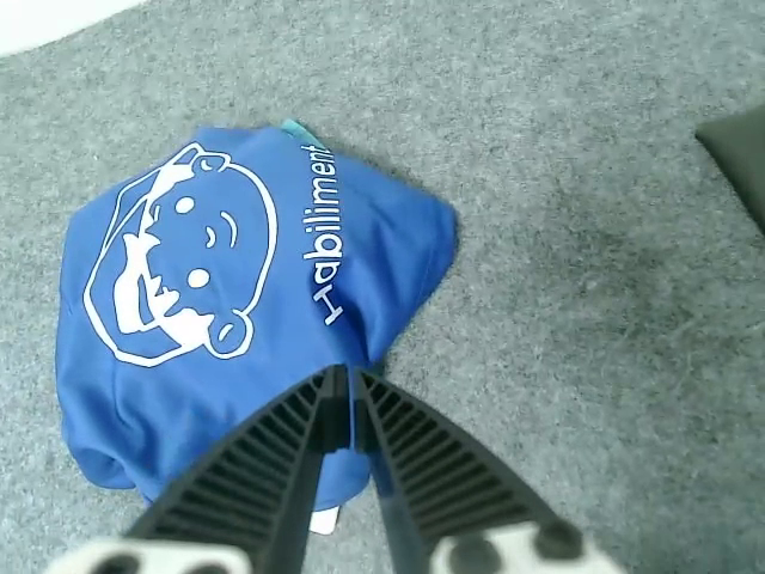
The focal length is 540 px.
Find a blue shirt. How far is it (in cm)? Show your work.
Position in the image: (240, 300)
Endpoints: (57, 388), (394, 180)
Size in the image = √((394 - 57)² + (388 - 180)²) = 396 px
Physical size ≈ 22.4 cm
Distance from the camera = focal length × physical size / size in the image = 540 × 22.4 / 396 = 30.5 cm
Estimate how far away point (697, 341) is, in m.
0.281
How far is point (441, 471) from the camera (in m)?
0.094
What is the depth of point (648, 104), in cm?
31.6
